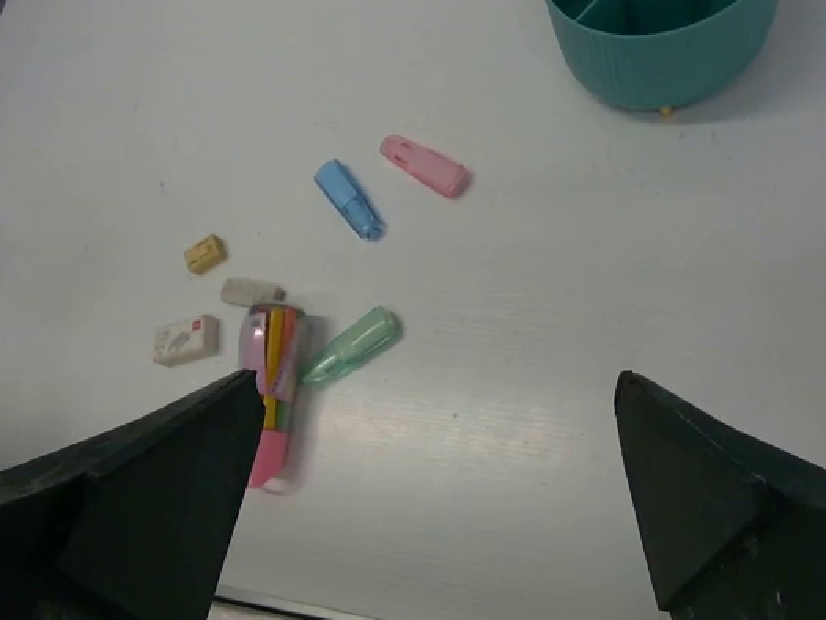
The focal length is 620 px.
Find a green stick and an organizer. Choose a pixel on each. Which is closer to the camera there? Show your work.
Green stick: at (350, 346), depth: about 45.5 cm
Organizer: at (664, 13), depth: about 39.3 cm
Compare the depths: 39.3 < 45.5
Closer: organizer
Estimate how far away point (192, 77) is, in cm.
62.4
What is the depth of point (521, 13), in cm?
51.0
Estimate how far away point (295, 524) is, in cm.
44.0
